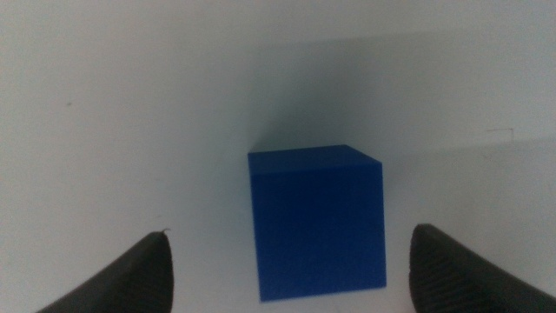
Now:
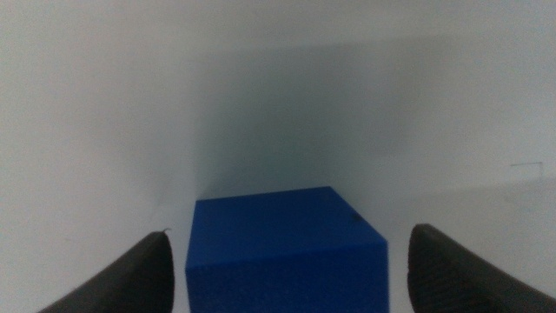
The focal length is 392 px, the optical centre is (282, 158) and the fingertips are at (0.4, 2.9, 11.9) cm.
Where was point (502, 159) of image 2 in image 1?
[480, 125]
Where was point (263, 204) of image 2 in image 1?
[298, 154]
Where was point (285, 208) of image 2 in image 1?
[313, 156]
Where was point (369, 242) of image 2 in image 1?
[370, 163]
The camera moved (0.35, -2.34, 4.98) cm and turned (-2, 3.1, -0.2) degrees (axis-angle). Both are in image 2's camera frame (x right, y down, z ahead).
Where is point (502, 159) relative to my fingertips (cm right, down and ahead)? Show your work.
Same point in image 1: (480, 125)
Lens distortion: small
Corrected for the turn = (480, 125) rotated by (2, -3.1, 0.2) degrees = (455, 113)
Disparity in x = 455 − 502 = -47 px
Pixels from centre = 455 − 282 = 173 px
Depth = (focal length × move right − pixels from centre × move ahead) / disparity = (392 × 0.35 − 173 × 4.98) / (-47) = (137.2 − 861.54) / (-47) = -724.34 / (-47) = 15.4 cm
Right of the camera = (x − centre x) × depth / focal length = (502 − 282) × 15.4 / 392 = 8.6 cm
Down from the camera = (y − centre y) × depth / focal length = (159 − 158) × 15.4 / 392 = 0.0 cm
From the fingertips = (right, down, depth) − fingertips = (8.6, 0.0, 15.4) − (0.4, 2.9, 11.9) = (8.2, -2.9, 3.5) cm
Would closing now pinch that exact spot? no
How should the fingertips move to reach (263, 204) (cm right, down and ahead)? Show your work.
Same point in image 1: (298, 154)
Lens distortion: small
Corrected for the turn = (298, 154) rotated by (2, -3.1, 0.2) degrees = (277, 140)
Disparity in y = 140 − 204 = -64 px
Pixels from centre = 140 − 158 = -18 px
Depth = (focal length × move down − pixels from centre × move ahead) / disparity = (392 × (-2.34) − (-18) × 4.98) / (-64) = (-917.28 − (-89.64)) / (-64) = -827.64 / (-64) = 12.9 cm
Right of the camera = (x − centre x) × depth / focal length = (263 − 282) × 12.9 / 392 = -0.6 cm
Down from the camera = (y − centre y) × depth / focal length = (204 − 158) × 12.9 / 392 = 1.5 cm
From the fingertips = (right, down, depth) − fingertips = (-0.6, 1.5, 12.9) − (0.4, 2.9, 11.9) = (-1.0, -1.4, 1.0) cm
Would closing now pinch that exact spot? maybe
